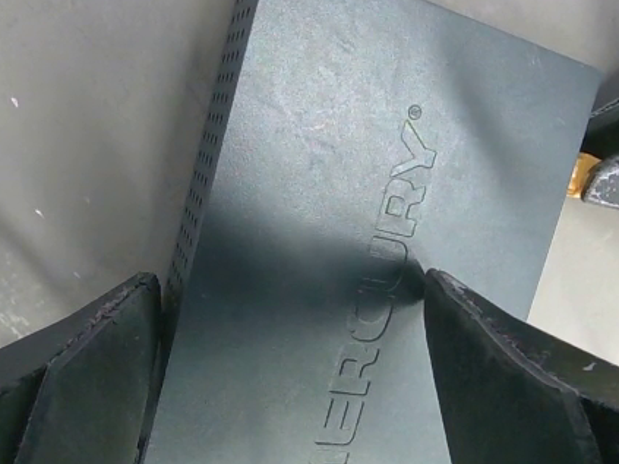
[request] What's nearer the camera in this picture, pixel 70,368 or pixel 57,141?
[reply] pixel 70,368
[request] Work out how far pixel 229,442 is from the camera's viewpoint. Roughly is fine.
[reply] 14 centimetres
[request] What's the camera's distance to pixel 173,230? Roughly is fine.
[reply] 16 centimetres
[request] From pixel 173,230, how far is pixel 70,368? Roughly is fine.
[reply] 7 centimetres
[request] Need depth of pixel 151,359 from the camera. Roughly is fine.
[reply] 14 centimetres
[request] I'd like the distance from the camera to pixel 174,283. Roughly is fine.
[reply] 14 centimetres
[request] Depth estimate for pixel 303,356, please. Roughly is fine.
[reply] 15 centimetres
